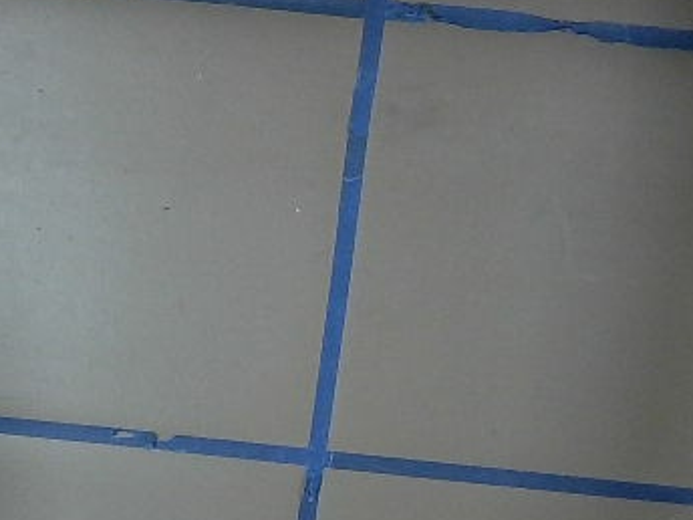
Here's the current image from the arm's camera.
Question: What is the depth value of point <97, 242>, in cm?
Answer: About 48 centimetres

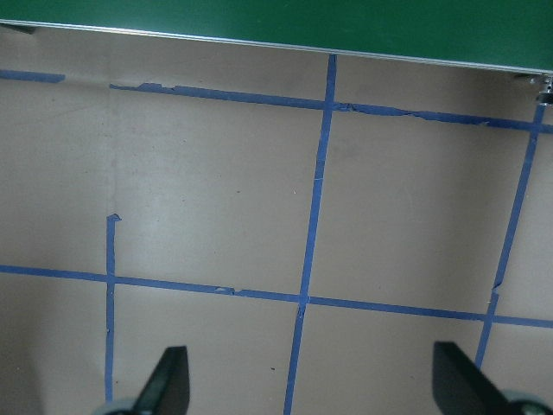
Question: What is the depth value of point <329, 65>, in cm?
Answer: About 45 centimetres

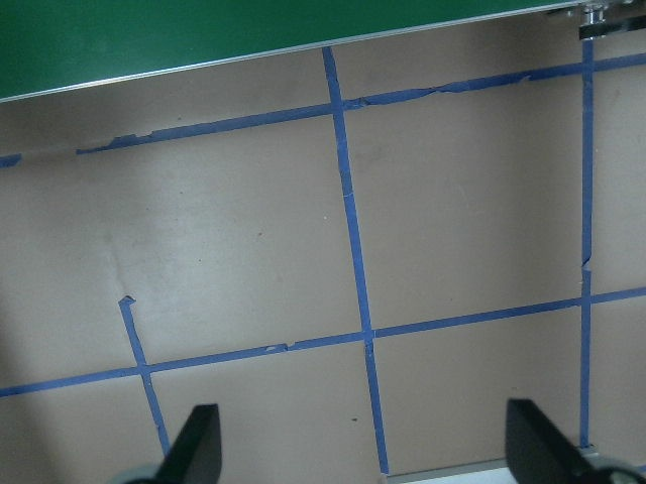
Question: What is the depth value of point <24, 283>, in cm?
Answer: About 48 centimetres

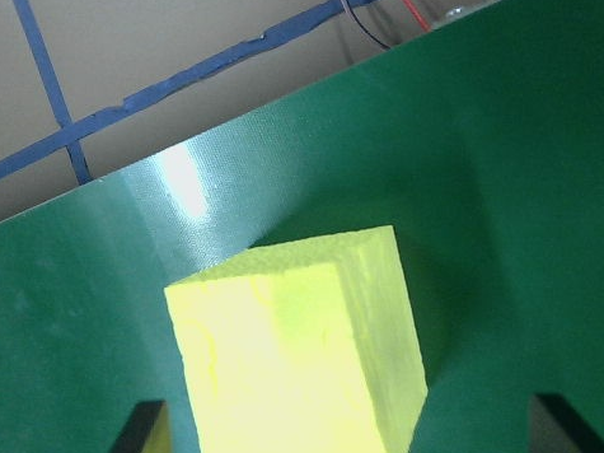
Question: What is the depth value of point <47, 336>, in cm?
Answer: About 27 centimetres

